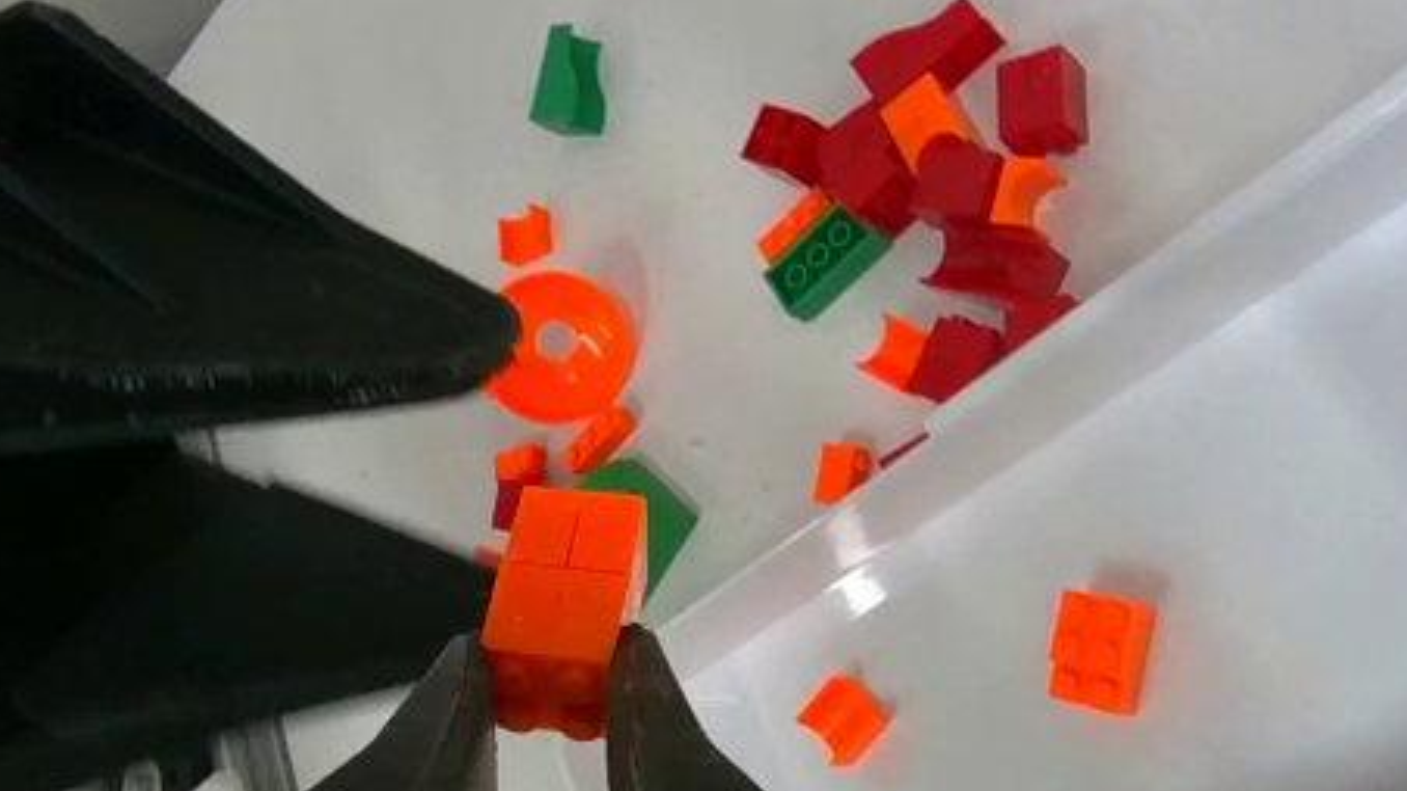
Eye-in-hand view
(1) Tell me whether the small orange brick at x=561, y=580 needs to go down or up in the image to reach the white tray at x=1346, y=337.
Solution: Up.
(2) Answer farther or closer: relative to the camera, which way must the white tray at x=1346, y=337 move to reach the small orange brick at x=561, y=580?
Solution: Closer.
(3) As the image shows it, is the white tray at x=1346, y=337 left or right of the small orange brick at x=561, y=580?
Solution: Right.
(4) Does the small orange brick at x=561, y=580 have a width larger than 3 cm? (Y/N)
Solution: N.
